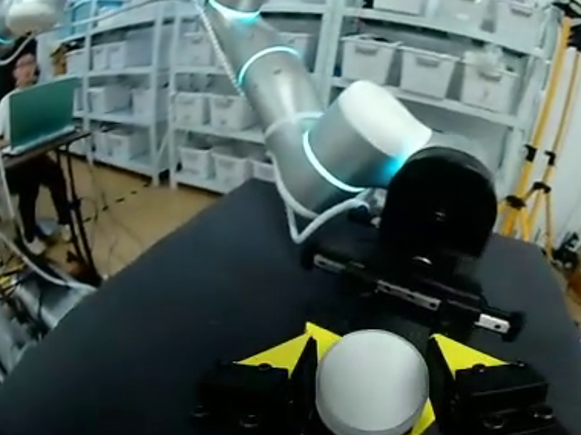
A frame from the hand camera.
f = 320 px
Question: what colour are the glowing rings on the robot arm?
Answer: The glowing rings are light blue.

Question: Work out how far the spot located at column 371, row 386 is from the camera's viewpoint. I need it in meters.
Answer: Roughly 0.10 m.

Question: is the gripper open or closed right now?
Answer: Partly closed, around a round white-topped object

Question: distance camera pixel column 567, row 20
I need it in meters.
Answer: Roughly 0.86 m.

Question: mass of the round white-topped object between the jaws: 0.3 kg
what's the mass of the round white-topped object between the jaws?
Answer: The round white-topped object has a mass of 0.3 kg.

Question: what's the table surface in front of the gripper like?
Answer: Plain, dark, flat tabletop

